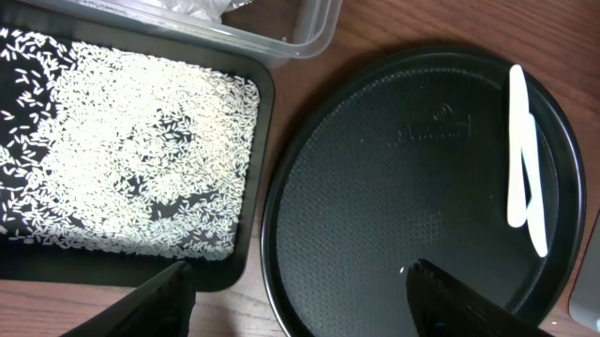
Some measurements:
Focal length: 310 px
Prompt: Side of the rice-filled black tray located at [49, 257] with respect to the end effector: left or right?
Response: Left

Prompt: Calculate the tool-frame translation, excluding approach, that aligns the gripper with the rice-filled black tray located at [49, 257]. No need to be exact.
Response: Left 8 in, down 4 in

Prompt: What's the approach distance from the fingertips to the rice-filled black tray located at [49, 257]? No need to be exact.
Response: 5 in

